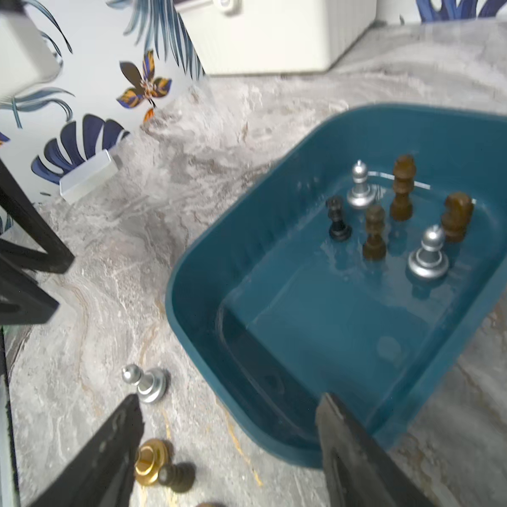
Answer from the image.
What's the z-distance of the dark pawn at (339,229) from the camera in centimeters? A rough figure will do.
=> 25 centimeters
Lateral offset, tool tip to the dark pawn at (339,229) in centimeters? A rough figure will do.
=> 9 centimeters right
